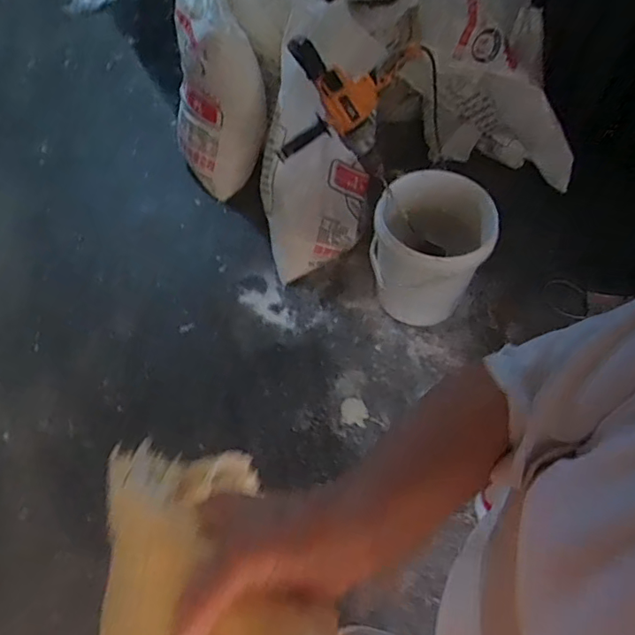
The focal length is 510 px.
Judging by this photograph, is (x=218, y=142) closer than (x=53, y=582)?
No

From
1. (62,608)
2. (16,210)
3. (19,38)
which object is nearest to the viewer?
(62,608)

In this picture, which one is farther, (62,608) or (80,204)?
(80,204)

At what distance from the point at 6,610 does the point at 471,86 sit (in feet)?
6.001

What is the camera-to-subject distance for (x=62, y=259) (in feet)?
5.040

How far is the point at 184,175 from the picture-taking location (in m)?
1.746

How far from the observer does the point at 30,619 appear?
1.118 metres

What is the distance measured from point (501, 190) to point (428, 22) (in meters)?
0.589

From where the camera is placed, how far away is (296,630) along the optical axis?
239 millimetres

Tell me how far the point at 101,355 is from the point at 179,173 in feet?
2.277

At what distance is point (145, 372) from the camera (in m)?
1.405

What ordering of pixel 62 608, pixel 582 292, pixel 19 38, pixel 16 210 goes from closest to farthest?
pixel 62 608, pixel 582 292, pixel 16 210, pixel 19 38

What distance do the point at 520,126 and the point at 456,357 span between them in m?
0.790

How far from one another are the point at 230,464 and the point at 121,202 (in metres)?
1.527

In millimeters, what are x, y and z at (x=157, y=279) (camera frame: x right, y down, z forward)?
(-486, -117, 1558)

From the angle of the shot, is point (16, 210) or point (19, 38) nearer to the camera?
point (16, 210)

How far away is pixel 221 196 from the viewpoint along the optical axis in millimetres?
1784

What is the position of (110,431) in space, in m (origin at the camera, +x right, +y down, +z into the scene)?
(-0.538, 0.295, 1.327)

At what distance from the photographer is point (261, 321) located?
1.497 meters

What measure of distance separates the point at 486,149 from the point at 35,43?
1.866 metres

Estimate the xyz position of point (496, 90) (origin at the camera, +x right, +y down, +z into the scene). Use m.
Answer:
(0.545, -0.690, 1.558)

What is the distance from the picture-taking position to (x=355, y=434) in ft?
4.336

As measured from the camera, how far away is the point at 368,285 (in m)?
1.537
